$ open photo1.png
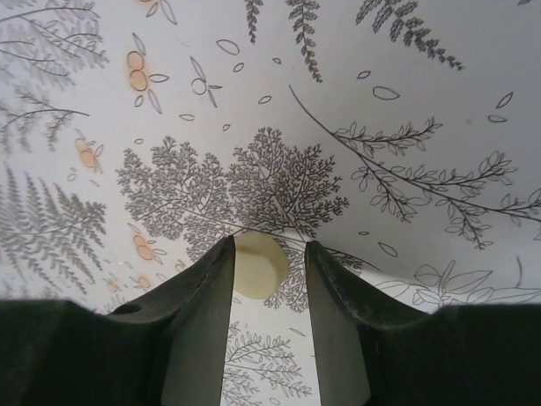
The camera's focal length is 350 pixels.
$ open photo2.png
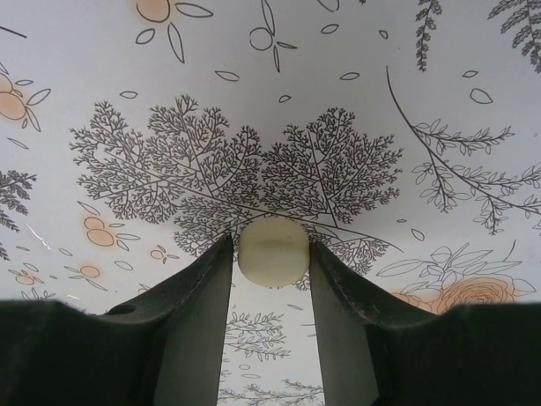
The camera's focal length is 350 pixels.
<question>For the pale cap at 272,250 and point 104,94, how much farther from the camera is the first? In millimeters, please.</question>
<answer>25 mm</answer>
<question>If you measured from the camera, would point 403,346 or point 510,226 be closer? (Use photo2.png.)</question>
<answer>Point 403,346</answer>
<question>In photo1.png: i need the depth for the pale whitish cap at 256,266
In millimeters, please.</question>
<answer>154 mm</answer>
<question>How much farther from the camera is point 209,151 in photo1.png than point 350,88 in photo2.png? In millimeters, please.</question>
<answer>42 mm</answer>
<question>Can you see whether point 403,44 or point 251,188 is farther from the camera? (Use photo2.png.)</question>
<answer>Point 251,188</answer>
